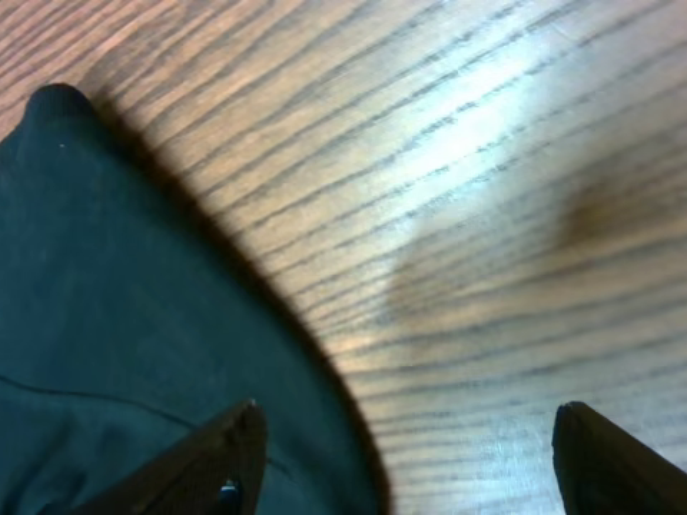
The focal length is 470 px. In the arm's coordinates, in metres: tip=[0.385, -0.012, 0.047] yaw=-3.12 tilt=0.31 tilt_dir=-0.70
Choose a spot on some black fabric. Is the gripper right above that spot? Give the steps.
Black fabric: at (118, 338)
Spot straight below the gripper: (450, 327)
Gap right in the picture ≈ -0.130 m
Gap up in the picture ≈ -0.017 m
Picture right, in the arm's axes = (cos(yaw), sin(yaw)) = (cos(-3.12), sin(-3.12)) = (-1.000, -0.022)
Picture up, in the arm's axes = (-sin(yaw), cos(yaw)) = (0.022, -1.000)
Move = gap right × picture right + gap up × picture up = -0.130 × (-1.000, -0.022) + (-0.017) × (0.022, -1.000) = (0.130, 0.020) m
New position = tip + move = (0.385, -0.012) + (0.130, 0.020) = (0.515, 0.008) m
Distance to move = √(0.130² + 0.020²) = 0.132 m
Lined up (within 0.02 m)? 0.132 ≥ 0.02, so no
